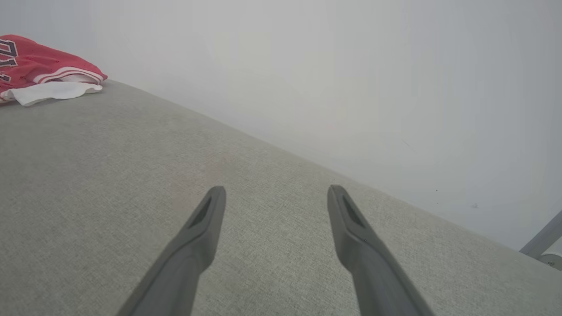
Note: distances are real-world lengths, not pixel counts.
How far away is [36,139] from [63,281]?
0.229m

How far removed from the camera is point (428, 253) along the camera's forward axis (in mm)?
275

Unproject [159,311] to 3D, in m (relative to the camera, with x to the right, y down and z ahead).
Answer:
(-0.030, 0.037, 0.061)

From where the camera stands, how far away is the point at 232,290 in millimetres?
195

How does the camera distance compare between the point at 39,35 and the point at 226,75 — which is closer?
the point at 226,75

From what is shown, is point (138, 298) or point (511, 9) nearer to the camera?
point (138, 298)

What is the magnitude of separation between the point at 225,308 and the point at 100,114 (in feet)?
1.185

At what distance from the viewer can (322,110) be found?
498 millimetres

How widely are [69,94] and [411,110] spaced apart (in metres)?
0.590

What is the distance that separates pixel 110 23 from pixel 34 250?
0.694 m

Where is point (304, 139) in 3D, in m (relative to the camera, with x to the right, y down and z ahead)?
(0.050, -0.040, 0.543)

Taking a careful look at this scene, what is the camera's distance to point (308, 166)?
1.230 ft

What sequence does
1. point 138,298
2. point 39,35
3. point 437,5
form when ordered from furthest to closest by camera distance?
point 39,35 > point 437,5 > point 138,298

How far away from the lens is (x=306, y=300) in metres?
0.201

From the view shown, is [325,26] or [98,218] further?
[325,26]

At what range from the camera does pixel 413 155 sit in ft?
1.511

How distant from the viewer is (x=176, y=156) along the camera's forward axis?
32.1 cm

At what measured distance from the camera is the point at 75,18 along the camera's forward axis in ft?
2.263

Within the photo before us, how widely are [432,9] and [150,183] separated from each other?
44.1 centimetres

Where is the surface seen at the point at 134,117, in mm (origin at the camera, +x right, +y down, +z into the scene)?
(-236, -65, 392)

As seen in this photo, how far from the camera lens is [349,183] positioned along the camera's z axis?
14.32 inches

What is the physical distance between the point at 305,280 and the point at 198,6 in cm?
55.0

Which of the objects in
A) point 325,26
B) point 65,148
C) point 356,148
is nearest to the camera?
point 65,148
